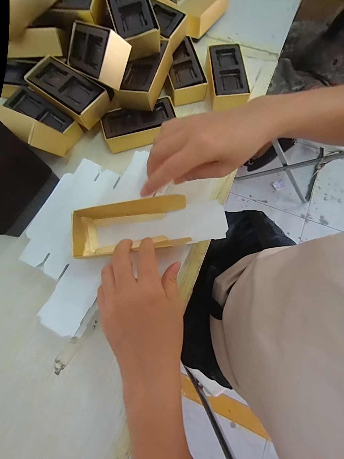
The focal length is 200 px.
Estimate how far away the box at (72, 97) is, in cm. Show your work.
Opposite edges: (36, 64), (103, 115)
True span ≈ 12.9 cm
Apparent span = sqrt((103 - 36)^2 + (115 - 64)^2) = 84 px
Distance = focal length * true span / apparent span = 200 * 12.9 / 84 = 30.7 cm
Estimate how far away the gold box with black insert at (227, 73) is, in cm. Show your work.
Opposite edges: (222, 44), (231, 108)
True span ≈ 11.1 cm
Apparent span = sqrt((231 - 222)^2 + (108 - 44)^2) = 65 px
Distance = focal length * true span / apparent span = 200 * 11.1 / 65 = 34.2 cm
